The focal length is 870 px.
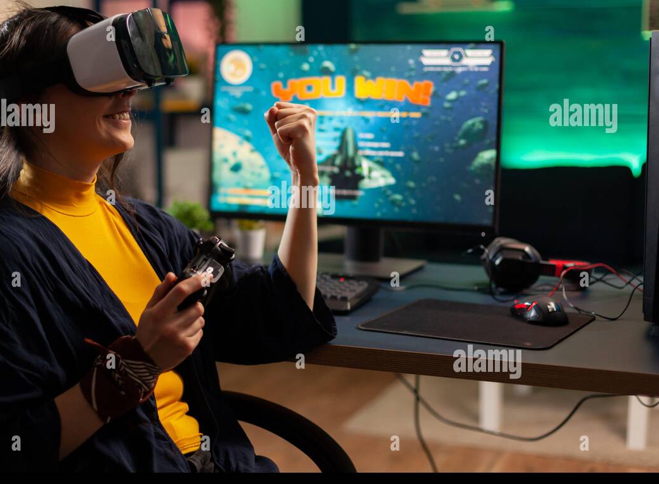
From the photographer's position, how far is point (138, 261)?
1372 millimetres

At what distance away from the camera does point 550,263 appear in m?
1.77

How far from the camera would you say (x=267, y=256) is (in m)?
2.06

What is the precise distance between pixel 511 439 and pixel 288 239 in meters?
1.85

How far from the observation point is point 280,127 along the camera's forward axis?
144 cm

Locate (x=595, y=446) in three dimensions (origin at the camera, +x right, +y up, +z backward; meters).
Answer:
(0.89, -0.69, -2.97)

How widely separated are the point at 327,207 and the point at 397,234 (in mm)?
1273

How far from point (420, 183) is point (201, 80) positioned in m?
2.52

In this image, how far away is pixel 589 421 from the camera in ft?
10.4

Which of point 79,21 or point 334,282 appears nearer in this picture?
point 79,21

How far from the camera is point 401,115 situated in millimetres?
1851

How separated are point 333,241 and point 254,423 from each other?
897mm

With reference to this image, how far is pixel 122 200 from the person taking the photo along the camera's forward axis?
147 centimetres

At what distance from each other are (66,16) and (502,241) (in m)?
0.93

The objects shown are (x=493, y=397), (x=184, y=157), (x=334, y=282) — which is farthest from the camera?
(x=184, y=157)

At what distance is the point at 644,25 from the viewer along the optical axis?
4049 mm

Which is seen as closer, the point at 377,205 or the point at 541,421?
the point at 377,205

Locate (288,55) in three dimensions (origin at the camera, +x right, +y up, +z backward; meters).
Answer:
(-0.09, 0.42, -1.93)

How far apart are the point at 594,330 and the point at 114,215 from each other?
2.67 ft

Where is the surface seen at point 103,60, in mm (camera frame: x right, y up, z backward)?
(-311, 251, -1186)

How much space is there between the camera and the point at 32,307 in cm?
116

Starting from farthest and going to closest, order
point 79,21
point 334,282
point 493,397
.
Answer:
point 493,397 > point 334,282 > point 79,21
